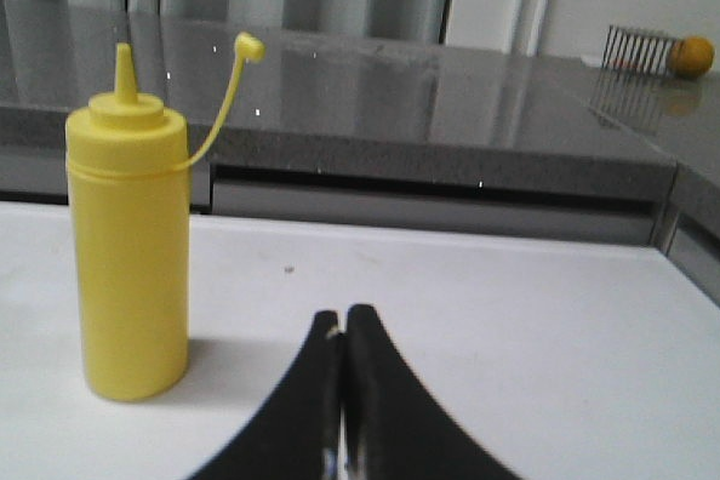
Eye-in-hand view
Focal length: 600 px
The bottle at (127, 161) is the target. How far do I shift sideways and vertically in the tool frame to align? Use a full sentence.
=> The gripper should go 4.5 inches to the left and 0.9 inches down.
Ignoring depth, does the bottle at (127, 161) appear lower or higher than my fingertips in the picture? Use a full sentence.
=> The bottle at (127, 161) is higher in the picture.
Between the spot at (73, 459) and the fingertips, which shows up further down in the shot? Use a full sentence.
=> In the shot, the spot at (73, 459) appears further down.
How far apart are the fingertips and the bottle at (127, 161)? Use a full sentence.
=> Right now, the bottle at (127, 161) is 8.8 inches from the gripper tips.
